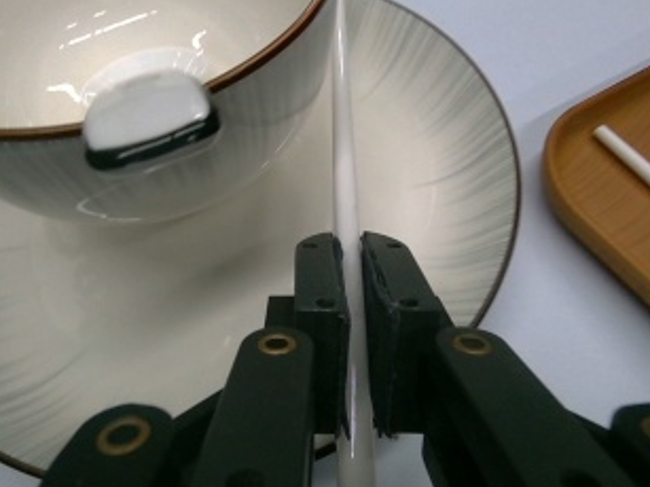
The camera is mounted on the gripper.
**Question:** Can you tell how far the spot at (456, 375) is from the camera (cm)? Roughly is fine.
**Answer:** 6

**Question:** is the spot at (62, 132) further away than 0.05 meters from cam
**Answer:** yes

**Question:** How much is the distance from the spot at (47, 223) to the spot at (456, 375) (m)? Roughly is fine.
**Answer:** 0.14

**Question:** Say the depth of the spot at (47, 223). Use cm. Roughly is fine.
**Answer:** 15

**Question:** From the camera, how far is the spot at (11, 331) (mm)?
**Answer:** 123

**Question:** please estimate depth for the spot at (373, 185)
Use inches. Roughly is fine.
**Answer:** 6

